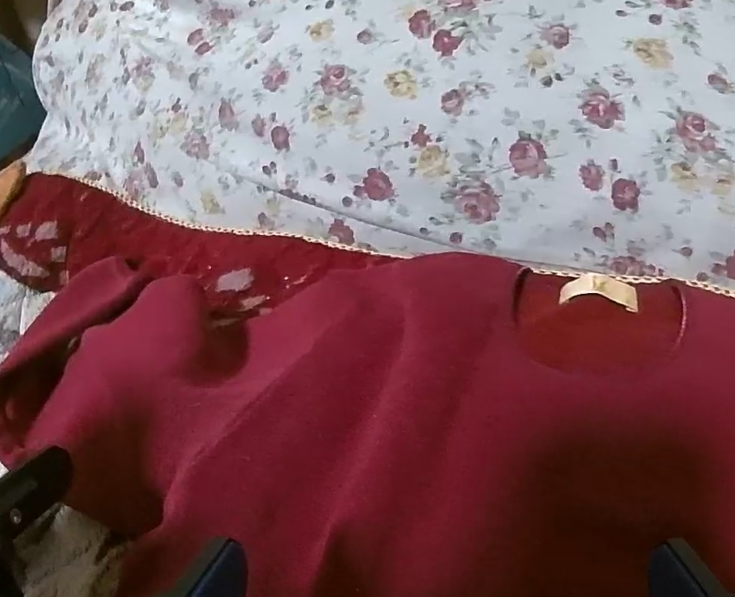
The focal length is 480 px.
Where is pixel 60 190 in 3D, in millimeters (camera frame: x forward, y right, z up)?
(426, -326, 133)

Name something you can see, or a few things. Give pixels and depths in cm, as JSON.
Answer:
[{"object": "white floral duvet", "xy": [591, 52], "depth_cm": 25.9}]

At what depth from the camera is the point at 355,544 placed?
14.1 cm

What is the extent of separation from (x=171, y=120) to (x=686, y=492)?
49.2cm

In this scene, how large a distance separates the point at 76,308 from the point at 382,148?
0.261m

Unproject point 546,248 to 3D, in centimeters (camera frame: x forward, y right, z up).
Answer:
(30.2, 11.7, 3.7)

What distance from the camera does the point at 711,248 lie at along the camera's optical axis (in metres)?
0.248

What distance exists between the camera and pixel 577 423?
0.178 meters

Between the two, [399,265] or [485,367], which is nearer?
[485,367]

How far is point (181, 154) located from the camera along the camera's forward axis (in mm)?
422

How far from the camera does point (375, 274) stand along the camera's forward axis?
27.7 cm

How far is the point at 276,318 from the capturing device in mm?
268

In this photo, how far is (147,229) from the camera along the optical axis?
0.430m

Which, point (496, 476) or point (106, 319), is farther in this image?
point (106, 319)

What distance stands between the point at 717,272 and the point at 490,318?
16.4 cm

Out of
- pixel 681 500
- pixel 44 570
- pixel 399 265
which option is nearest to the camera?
pixel 681 500

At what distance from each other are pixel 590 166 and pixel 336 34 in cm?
22.3

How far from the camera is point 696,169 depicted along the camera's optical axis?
24.0cm
